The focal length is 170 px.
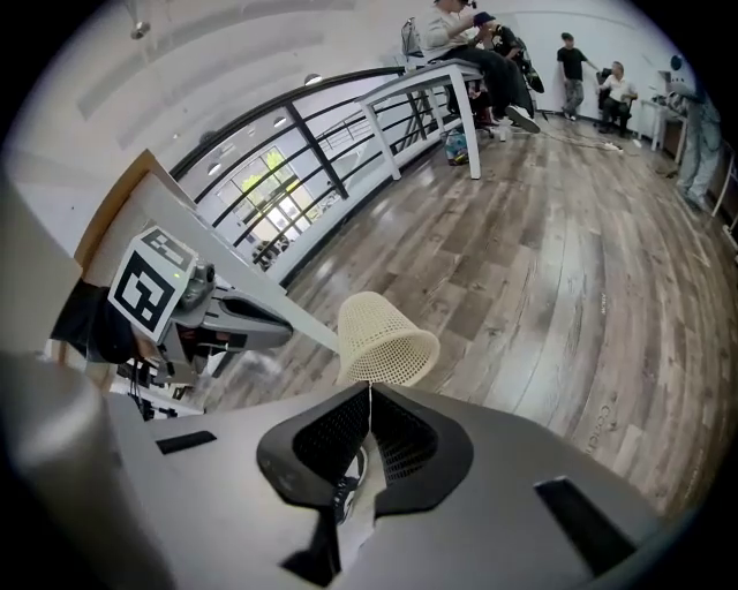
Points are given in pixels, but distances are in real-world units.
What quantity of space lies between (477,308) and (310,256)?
1049 millimetres

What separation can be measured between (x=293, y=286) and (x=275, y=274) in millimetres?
177

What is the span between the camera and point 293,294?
1038mm

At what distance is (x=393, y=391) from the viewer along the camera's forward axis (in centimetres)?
9.3

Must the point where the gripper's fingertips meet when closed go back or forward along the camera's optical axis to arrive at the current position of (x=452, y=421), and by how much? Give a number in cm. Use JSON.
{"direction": "back", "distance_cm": 4.6}

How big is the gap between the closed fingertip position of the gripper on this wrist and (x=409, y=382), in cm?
45.5

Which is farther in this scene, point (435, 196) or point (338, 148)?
point (338, 148)

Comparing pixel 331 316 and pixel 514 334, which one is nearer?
pixel 514 334

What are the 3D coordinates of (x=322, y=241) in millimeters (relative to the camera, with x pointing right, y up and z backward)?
(-356, 397, -1168)

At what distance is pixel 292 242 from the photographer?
1182 millimetres

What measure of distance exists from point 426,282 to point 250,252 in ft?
3.59

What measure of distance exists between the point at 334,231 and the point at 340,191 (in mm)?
344

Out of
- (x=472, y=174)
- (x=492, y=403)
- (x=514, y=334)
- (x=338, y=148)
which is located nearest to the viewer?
(x=492, y=403)

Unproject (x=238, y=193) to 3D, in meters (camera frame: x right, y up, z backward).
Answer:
(-0.850, 0.661, -0.834)

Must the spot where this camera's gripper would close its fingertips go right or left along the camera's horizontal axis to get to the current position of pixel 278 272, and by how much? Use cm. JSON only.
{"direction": "left", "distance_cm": 64.9}

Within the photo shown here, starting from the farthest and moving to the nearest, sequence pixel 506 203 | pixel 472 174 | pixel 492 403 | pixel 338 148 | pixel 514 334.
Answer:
pixel 338 148, pixel 472 174, pixel 506 203, pixel 514 334, pixel 492 403

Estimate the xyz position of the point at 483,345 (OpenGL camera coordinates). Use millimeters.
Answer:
(333, -144, -460)

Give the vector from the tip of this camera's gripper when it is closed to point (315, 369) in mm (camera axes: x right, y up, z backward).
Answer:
(-229, -243, -558)

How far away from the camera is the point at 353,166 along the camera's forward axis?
1.25 m

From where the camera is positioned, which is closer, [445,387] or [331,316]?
[445,387]

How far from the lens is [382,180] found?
51.39 inches

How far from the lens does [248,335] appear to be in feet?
0.51

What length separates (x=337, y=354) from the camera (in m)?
0.67

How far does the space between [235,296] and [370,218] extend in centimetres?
111.5

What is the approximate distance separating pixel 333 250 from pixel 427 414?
3.716 ft

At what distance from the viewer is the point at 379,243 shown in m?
0.93

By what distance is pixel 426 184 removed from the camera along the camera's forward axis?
1.12m
